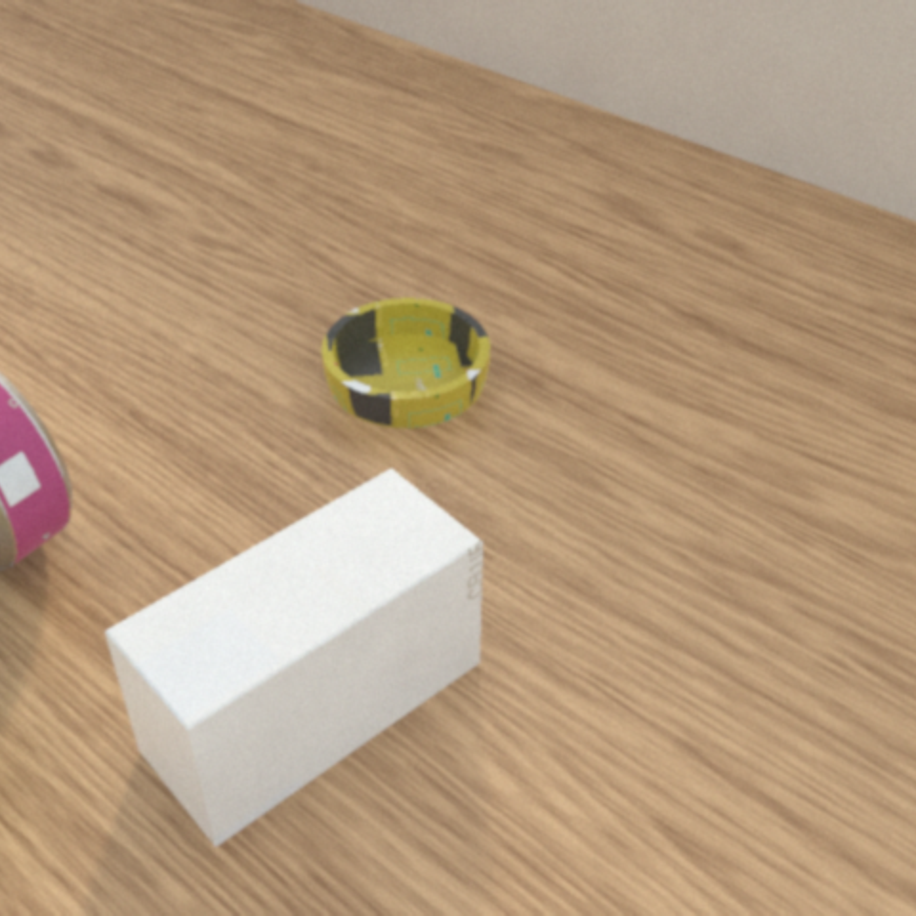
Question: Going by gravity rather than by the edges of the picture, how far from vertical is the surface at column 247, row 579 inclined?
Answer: roughly 90 deg

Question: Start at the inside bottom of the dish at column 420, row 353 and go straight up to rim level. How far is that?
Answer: roughly 17 millimeters

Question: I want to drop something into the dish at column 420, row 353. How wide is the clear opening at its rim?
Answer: roughly 68 millimeters

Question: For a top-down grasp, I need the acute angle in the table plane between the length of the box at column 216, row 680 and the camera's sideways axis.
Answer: roughly 41 deg

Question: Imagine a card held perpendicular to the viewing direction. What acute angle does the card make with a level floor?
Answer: roughly 48 deg

